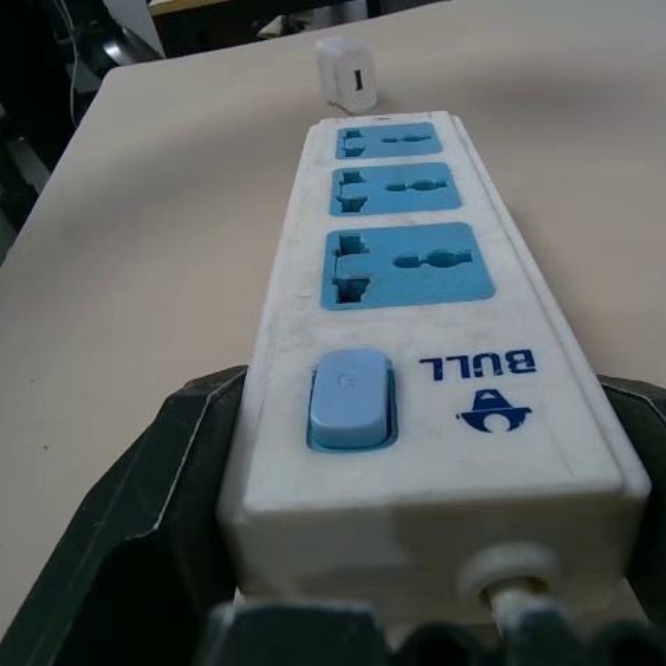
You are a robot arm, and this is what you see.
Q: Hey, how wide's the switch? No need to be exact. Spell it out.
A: twelve millimetres
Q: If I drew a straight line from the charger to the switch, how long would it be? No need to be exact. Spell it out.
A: two hundred seventy-nine millimetres
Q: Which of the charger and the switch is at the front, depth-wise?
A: the switch
